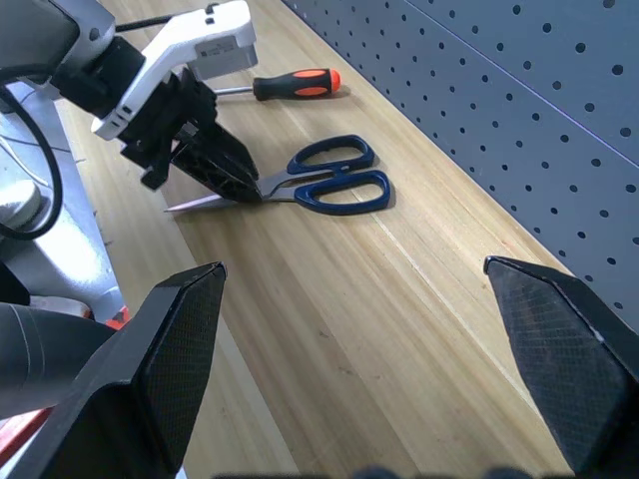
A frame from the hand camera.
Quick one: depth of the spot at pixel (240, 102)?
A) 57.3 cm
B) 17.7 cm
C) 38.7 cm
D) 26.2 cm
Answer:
C)
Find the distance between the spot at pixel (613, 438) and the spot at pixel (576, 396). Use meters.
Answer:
0.008 m.
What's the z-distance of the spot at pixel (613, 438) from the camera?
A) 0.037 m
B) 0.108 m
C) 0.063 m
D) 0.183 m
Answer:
C)
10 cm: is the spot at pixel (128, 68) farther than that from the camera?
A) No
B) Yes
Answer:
B)
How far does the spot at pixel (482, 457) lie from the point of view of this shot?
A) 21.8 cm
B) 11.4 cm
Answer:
A)
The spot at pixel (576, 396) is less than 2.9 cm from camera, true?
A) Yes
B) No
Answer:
B)
